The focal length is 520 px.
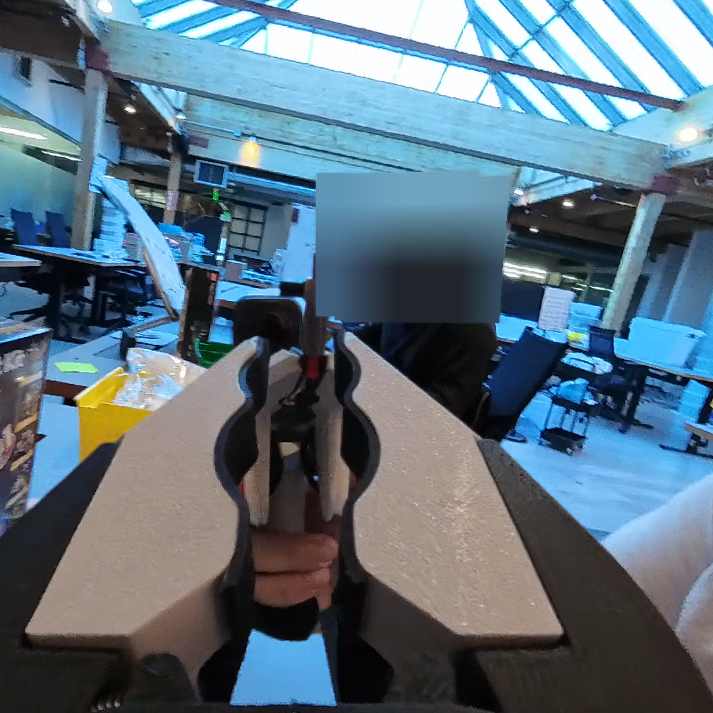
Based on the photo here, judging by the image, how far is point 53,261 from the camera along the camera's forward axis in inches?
173.76

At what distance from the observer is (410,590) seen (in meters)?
0.068

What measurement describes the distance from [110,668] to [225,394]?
5.7 centimetres

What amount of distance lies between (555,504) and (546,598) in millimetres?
19

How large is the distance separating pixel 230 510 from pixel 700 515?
39.8cm

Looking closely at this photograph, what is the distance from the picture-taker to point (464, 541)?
2.98 inches

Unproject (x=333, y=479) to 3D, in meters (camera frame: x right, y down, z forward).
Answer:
(-0.010, 0.049, 0.199)

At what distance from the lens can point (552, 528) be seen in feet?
0.260

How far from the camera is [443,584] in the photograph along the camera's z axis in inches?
2.73

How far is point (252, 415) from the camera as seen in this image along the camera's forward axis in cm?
10.3

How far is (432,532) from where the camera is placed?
77 millimetres

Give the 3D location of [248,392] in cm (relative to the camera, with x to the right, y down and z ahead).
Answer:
(-2.3, 0.9, 10.9)

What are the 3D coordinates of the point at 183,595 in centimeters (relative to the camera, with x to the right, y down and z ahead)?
(-2.3, 3.2, 6.4)

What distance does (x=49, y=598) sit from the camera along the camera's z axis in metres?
0.062

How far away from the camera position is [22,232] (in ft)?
14.372
